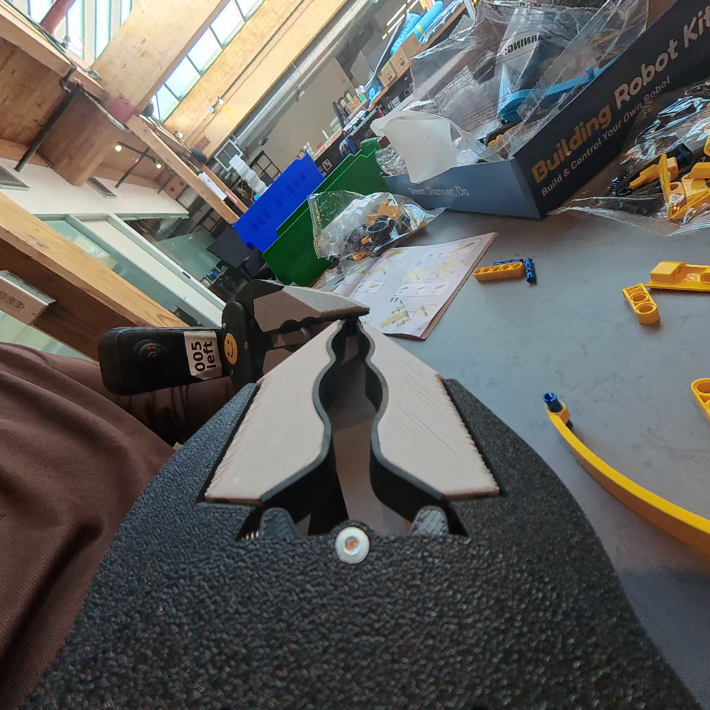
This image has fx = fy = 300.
**What's the camera's distance to the brown sleeve at (57, 460), in centimetres?**
That's 25.3cm.

**What distance separates the long curved yellow strip at (615, 488) from the kit box at (557, 173), in centimetres?**
I'd say 22.7cm.

**Determine whether pixel (612, 281) is positioned farther from the camera than the long curved yellow strip at (615, 488). (yes/no)**
Yes

**Range to the booklet at (422, 277), in centimetres?**
Looks like 31.0cm.

